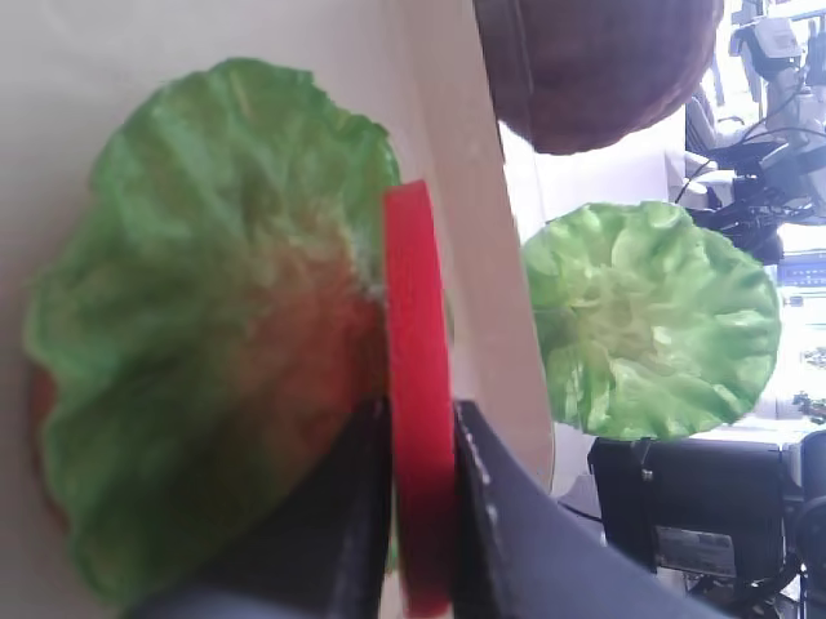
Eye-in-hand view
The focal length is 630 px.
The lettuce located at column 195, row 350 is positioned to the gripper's left.
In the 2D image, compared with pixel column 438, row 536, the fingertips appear higher.
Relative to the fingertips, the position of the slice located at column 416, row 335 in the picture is higher.
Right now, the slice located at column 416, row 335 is 3.8 cm from the gripper tips.
